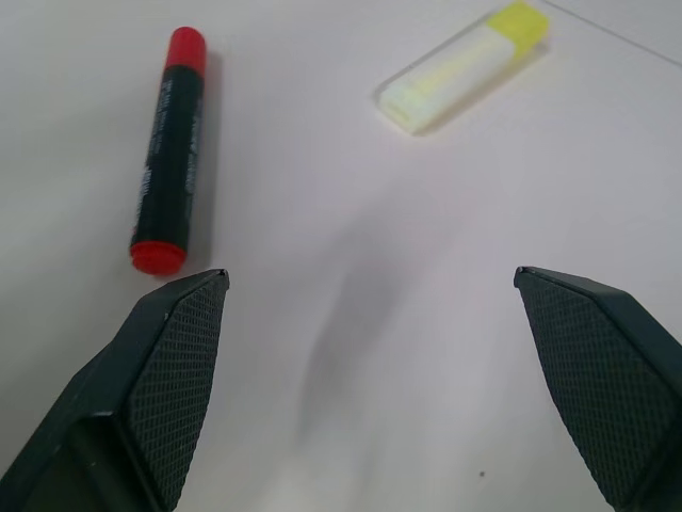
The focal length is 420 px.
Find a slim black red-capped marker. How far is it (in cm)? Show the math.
Pixel: (166, 194)
Edge pixels: (149, 146), (197, 155)
Span in pixels = √((197 - 149)² + (155 - 146)²) = 49 px
Physical span ≈ 1.7 cm
Depth = focal length × physical span / span in pixels = 420 × 1.7 / 49 = 14.6 cm
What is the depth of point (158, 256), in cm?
13.1
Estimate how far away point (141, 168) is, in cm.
16.5
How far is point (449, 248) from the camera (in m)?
0.16
